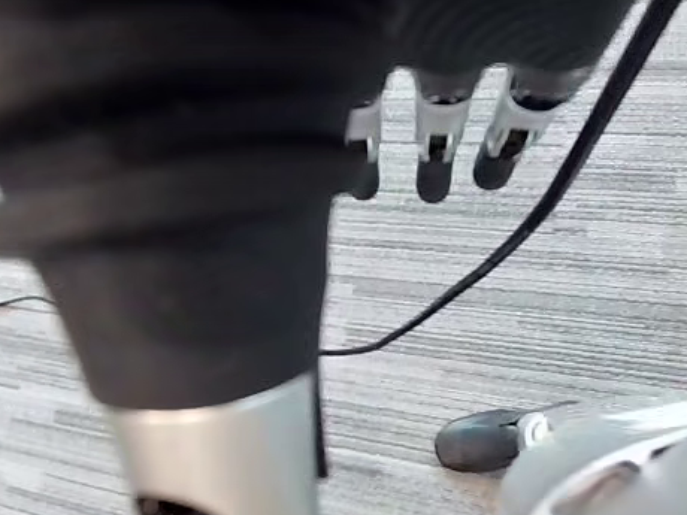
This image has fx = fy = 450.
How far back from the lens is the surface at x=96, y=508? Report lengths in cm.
roughly 61.3 cm
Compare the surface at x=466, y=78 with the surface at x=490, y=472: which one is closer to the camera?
the surface at x=466, y=78
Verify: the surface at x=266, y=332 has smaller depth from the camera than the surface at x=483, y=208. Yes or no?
yes
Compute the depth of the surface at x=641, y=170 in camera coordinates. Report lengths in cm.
roughly 52.1 cm
